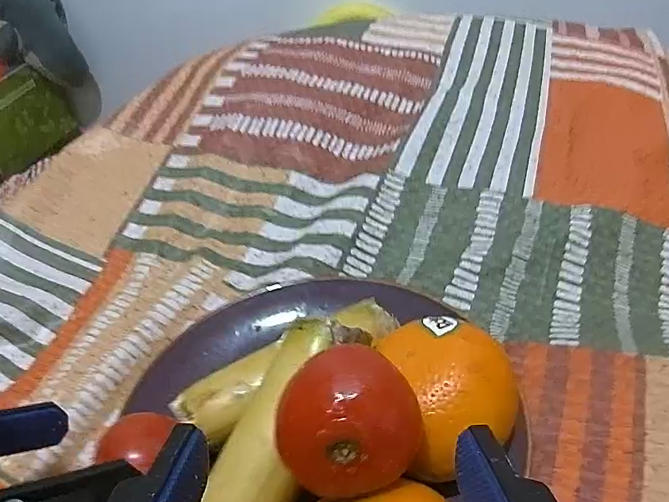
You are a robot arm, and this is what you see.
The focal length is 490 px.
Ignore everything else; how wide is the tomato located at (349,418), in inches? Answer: 1.8 inches
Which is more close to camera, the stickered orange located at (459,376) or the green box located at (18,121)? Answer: The stickered orange
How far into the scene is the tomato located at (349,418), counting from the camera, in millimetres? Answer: 134 millimetres
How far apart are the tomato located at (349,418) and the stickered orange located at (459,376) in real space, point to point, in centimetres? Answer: 5.5 centimetres
